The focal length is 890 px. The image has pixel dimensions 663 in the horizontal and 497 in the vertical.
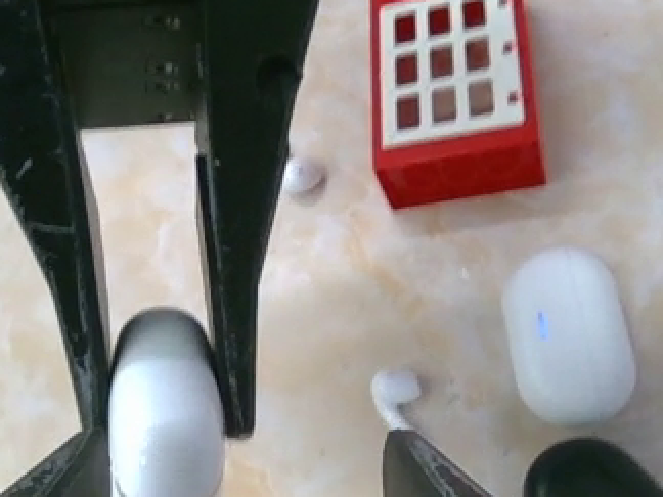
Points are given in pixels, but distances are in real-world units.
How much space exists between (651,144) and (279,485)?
197 millimetres

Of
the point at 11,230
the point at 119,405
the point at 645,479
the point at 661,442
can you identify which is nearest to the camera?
the point at 119,405

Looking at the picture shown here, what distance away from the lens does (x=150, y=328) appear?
0.18 m

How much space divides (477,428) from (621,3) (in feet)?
0.65

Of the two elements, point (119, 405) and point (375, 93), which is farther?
point (375, 93)

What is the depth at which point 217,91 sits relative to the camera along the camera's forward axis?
15.9 cm

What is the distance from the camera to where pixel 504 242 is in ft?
1.17

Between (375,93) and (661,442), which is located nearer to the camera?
(661,442)

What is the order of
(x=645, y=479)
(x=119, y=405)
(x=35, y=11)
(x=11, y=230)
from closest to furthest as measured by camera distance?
(x=35, y=11), (x=119, y=405), (x=645, y=479), (x=11, y=230)

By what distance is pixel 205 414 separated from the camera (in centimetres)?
16.9

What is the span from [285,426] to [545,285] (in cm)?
11.3

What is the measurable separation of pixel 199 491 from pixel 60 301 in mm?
46

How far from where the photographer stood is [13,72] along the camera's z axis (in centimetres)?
15.0

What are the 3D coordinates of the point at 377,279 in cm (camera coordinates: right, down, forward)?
(1.8, 1.3, 36.6)

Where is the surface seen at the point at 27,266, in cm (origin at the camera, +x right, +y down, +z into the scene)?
(-15.0, 0.9, 42.7)

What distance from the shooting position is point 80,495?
0.12m

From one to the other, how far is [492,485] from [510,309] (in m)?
0.06

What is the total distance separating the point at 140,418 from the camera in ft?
0.54

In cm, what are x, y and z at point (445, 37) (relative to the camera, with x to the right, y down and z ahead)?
(4.5, -8.4, 37.2)

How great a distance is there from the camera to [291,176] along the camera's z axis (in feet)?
1.29

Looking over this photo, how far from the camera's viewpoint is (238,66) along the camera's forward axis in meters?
0.16

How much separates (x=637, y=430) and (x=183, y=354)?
0.629 ft

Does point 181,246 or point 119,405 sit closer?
point 119,405
